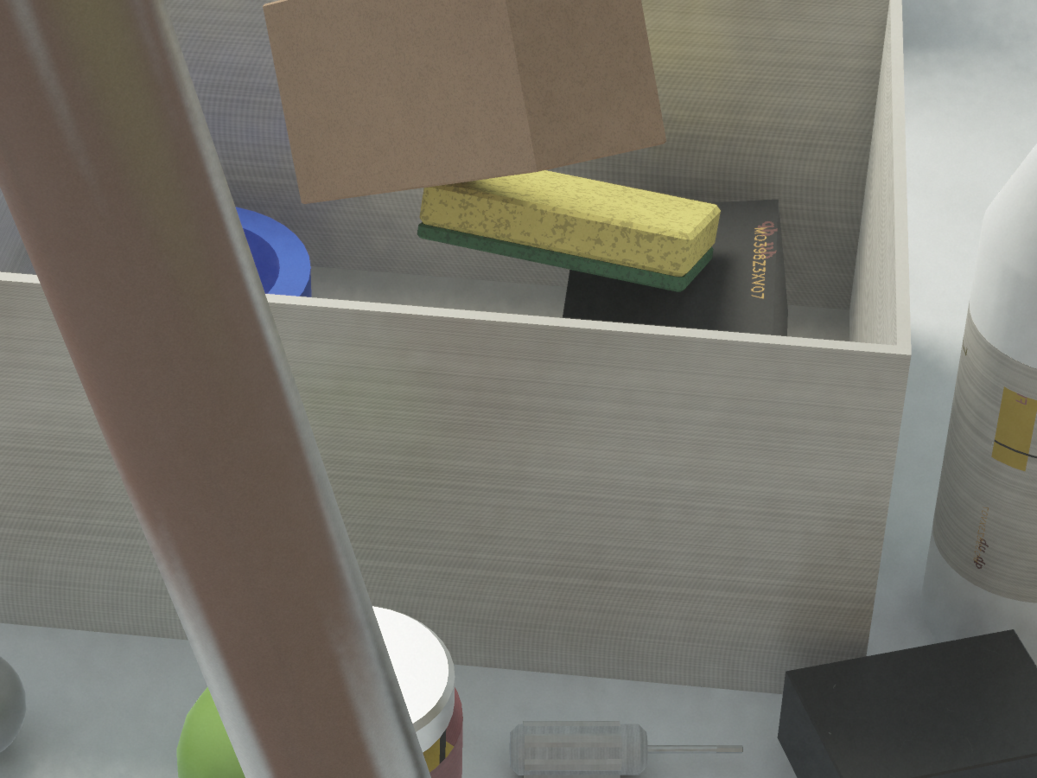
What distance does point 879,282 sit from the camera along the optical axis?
1.019 m

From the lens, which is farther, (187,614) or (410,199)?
(410,199)

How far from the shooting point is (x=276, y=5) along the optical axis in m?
1.040

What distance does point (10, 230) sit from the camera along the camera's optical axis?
1.118 meters

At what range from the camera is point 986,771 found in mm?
930

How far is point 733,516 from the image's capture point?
3.124ft

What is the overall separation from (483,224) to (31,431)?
0.209 meters

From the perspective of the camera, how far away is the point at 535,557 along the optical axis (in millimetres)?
975

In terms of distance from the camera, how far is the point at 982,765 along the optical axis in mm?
928

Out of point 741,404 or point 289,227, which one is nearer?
point 741,404

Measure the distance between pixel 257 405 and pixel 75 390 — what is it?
37.2 cm

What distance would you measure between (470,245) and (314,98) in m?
0.088

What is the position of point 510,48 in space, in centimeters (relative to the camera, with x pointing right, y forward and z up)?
(-0.3, 93.5, 12.4)

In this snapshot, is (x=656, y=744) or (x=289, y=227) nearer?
(x=656, y=744)

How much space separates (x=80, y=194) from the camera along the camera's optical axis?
0.540 metres

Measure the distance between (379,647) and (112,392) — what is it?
11.9 cm

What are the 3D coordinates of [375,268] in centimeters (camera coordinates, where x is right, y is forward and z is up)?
(-6.8, 121.6, 5.7)
